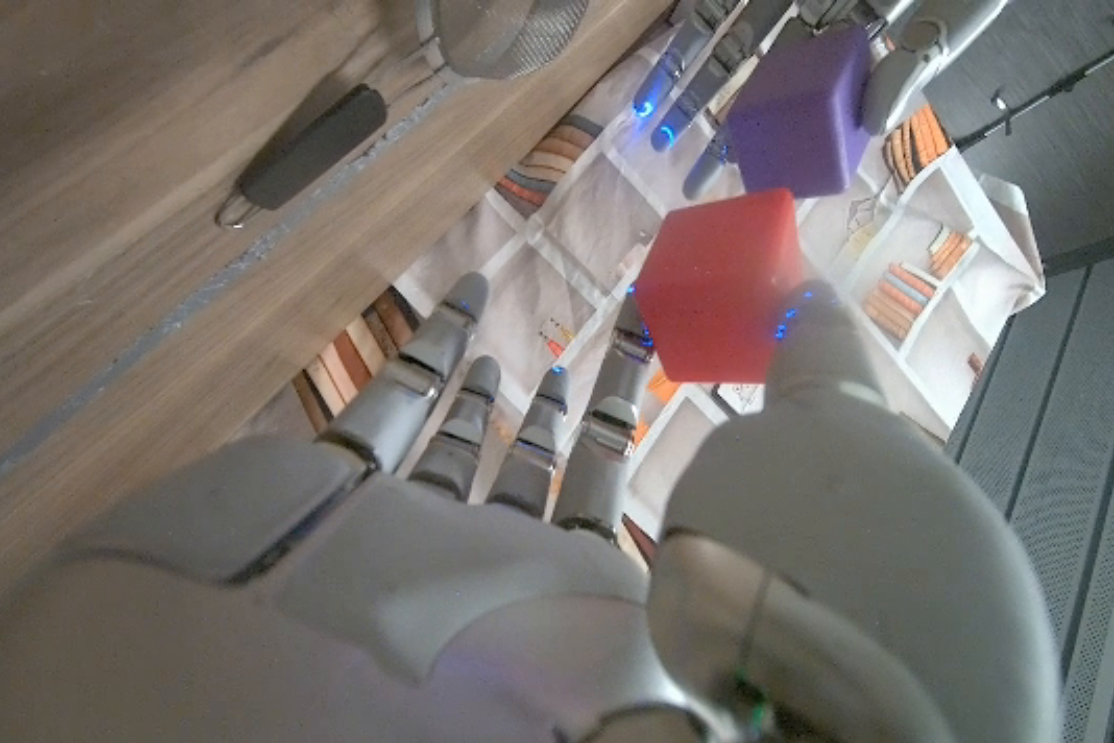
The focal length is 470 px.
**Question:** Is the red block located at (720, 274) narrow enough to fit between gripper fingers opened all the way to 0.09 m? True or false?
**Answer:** true

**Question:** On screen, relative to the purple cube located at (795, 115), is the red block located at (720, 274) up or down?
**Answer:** down

